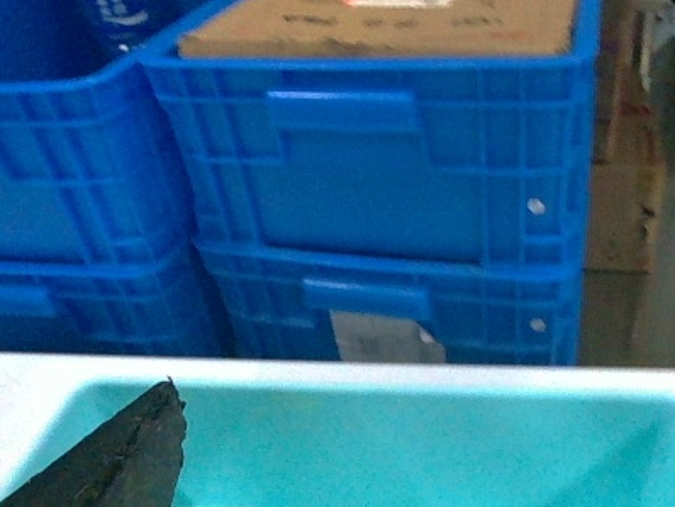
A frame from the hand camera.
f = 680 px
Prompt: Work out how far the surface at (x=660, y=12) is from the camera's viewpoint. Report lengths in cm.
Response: 119.4 cm

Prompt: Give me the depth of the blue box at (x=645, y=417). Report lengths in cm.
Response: 31.6 cm

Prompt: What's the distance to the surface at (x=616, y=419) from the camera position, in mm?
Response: 321 mm

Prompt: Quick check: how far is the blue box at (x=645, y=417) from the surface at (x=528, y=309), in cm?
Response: 19.9 cm

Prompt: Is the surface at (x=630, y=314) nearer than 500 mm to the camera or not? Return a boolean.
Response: false

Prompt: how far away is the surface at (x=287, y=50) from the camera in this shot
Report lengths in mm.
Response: 501 mm

